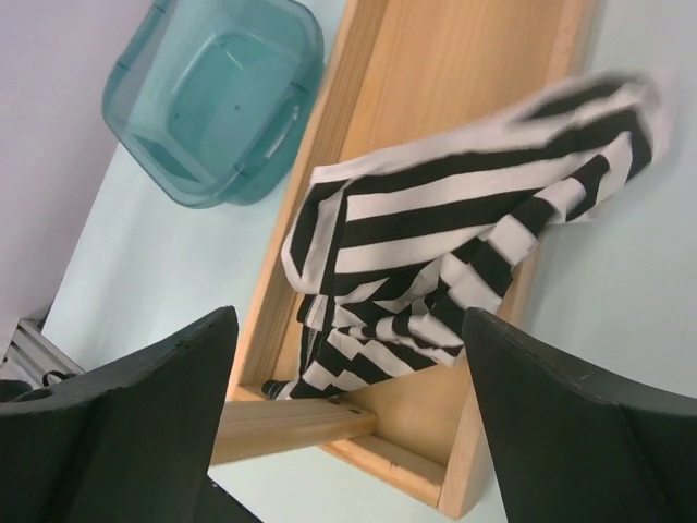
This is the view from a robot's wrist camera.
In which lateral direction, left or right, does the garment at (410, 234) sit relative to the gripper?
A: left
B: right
B
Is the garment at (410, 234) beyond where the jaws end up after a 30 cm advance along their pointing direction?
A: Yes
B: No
B
